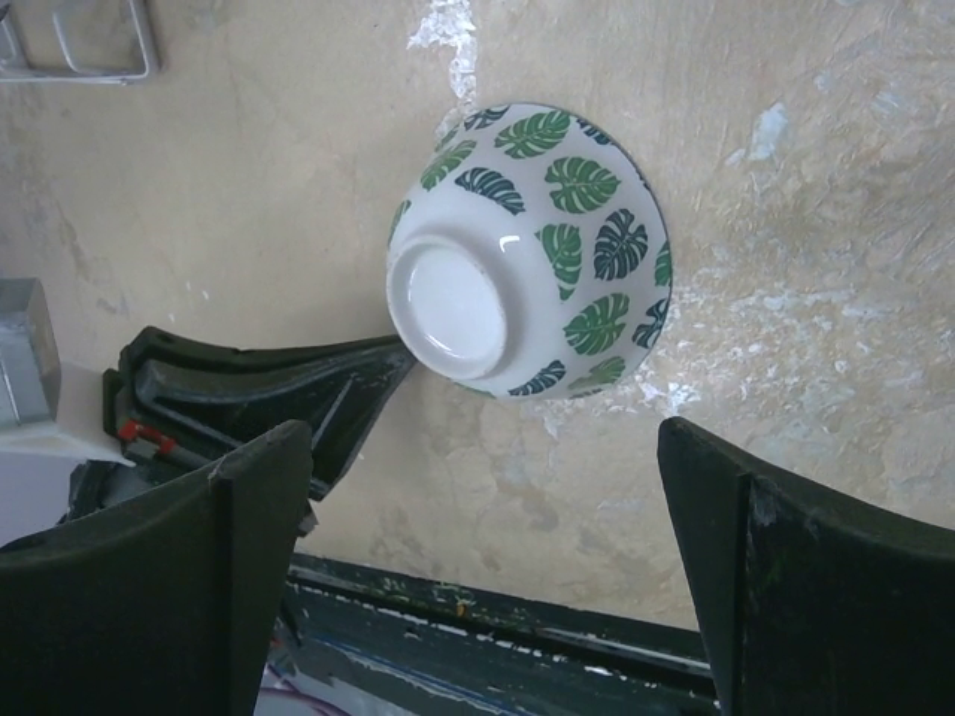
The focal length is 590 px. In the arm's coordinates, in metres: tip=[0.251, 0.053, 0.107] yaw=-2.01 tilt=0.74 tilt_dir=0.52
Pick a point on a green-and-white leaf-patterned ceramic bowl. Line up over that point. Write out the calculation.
Green-and-white leaf-patterned ceramic bowl: pixel (531, 264)
Going straight down, the gripper lands at: (612, 330)
Gap right in the picture: about -0.020 m
Gap up in the picture: about 0.025 m
Picture right, in the arm's axes = (cos(yaw), sin(yaw)) = (cos(-2.01), sin(-2.01)) = (-0.425, -0.905)
Picture up, in the arm's axes = (-sin(yaw), cos(yaw)) = (0.905, -0.425)
Move = gap right * picture right + gap up * picture up = -0.020 * (-0.425, -0.905) + 0.025 * (0.905, -0.425) = (0.031, 0.007) m
Target = tip + move = (0.251, 0.053) + (0.031, 0.007) = (0.282, 0.060) m
Distance to move = sqrt(0.031^2 + 0.007^2) = 0.032 m
Lined up already (within 0.02 m)? 0.032 >= 0.02, so no
